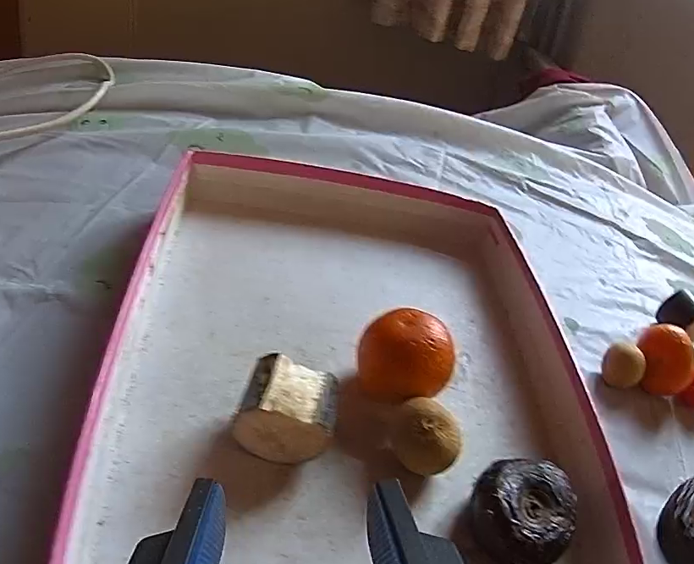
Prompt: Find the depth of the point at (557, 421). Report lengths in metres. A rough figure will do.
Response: Roughly 0.22 m.

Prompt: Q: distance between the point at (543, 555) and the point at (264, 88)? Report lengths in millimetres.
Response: That's roughly 389 mm.

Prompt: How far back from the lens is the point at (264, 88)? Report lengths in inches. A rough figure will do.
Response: The depth is 16 in.

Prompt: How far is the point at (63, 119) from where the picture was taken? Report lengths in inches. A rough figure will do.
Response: I'd estimate 13 in.

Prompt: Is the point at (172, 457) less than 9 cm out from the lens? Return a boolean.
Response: false

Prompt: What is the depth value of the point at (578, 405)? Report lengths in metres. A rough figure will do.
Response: Depth: 0.20 m.

